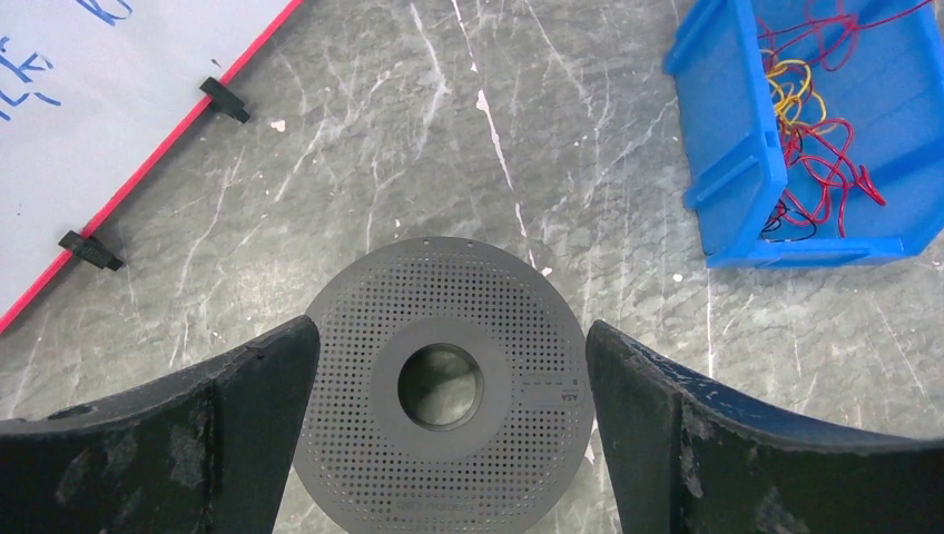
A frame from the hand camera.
Q1. If you stood in front of the camera looking at it, would the whiteboard at (109, 61) be on your right?
A1. Yes

Q2. Suppose the image were accidentally flipped left-to-right. On which side of centre would the whiteboard at (109, 61) then be, left or right?
A2. Right

